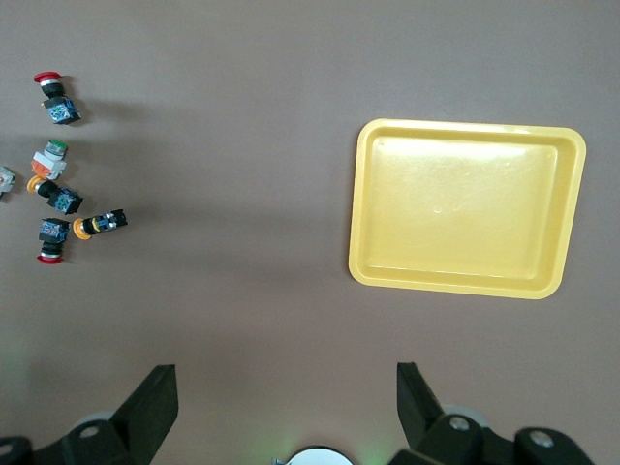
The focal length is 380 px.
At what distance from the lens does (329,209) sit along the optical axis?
0.627 metres

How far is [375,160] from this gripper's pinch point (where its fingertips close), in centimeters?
48.9

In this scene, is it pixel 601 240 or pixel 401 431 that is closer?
pixel 601 240

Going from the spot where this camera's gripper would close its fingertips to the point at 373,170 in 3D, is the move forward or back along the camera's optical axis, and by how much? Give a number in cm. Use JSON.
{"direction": "forward", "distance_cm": 44.5}

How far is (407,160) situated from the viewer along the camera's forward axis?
1.968 ft

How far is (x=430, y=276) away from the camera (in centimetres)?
61.9

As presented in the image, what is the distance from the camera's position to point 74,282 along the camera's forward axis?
0.707 metres

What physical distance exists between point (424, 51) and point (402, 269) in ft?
1.128

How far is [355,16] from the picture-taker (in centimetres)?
56.7

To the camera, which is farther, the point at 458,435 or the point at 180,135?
the point at 180,135

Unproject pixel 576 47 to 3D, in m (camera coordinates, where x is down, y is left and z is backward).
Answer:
(-0.272, -0.386, -0.542)

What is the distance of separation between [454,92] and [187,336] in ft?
2.050

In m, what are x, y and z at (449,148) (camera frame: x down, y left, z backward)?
(-0.135, -0.217, -0.589)

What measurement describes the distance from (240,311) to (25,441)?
0.590m

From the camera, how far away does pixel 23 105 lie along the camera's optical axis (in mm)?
650

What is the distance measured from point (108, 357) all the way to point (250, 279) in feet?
1.117

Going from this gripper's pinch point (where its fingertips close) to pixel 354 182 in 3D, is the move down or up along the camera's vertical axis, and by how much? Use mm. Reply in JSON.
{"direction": "up", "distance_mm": 144}

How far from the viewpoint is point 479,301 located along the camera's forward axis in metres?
0.629

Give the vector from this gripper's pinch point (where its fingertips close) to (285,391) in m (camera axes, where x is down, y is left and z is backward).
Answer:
(0.237, 0.040, -0.538)

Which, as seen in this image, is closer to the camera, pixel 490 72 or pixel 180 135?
pixel 490 72

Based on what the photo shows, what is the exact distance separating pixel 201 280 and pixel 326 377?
289mm

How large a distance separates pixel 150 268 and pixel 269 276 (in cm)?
22.3

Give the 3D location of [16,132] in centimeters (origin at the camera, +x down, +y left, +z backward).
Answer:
(-18.1, 52.6, -66.1)

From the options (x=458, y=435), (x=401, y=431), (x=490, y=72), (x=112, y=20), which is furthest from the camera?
(x=401, y=431)

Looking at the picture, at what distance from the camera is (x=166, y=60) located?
610 millimetres

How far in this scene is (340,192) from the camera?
620 mm

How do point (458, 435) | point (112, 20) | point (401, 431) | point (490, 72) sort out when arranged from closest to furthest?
1. point (458, 435)
2. point (490, 72)
3. point (112, 20)
4. point (401, 431)
